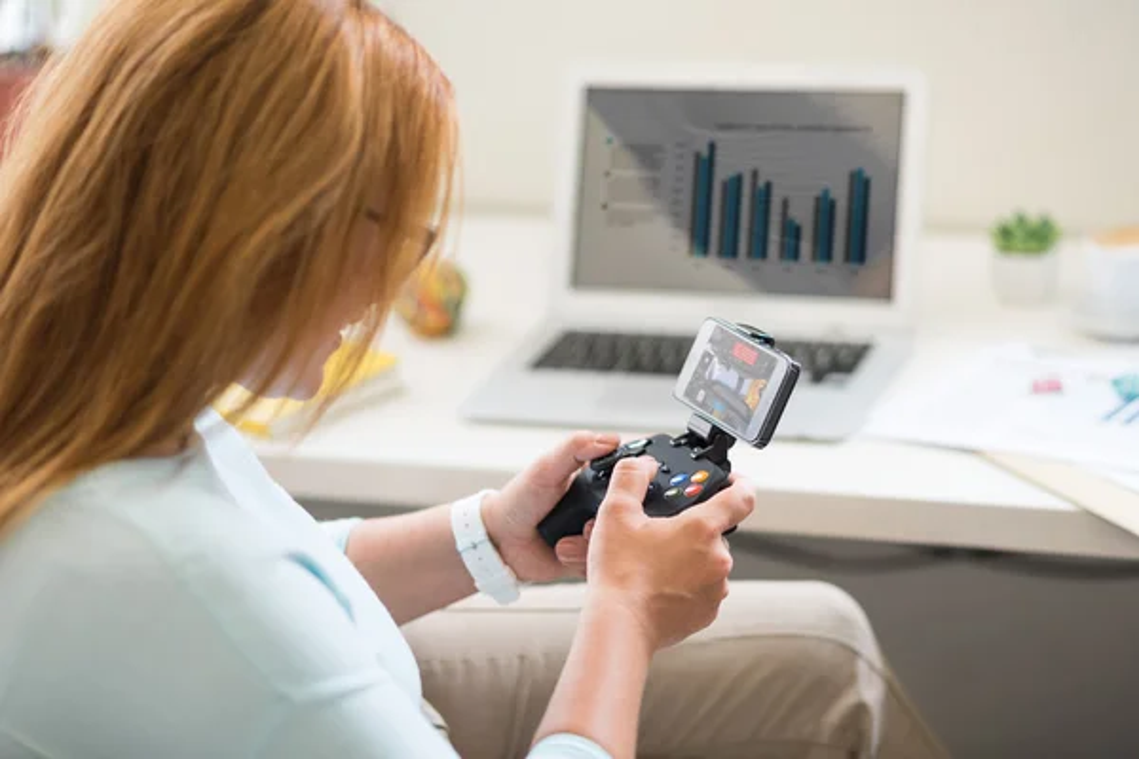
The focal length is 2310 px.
Give an estimate of the distance between the laptop at column 724, row 241 and the laptop keyboard at column 678, row 351.

12 cm

What distance separates the smartphone from the camera?

141 cm

How far apart are the white bracelet at column 481, row 551 and the smartphone at column 737, row 382 in real space, point to point?

21 cm

For this image, determine the depth of the game controller at column 680, row 452.

141 cm

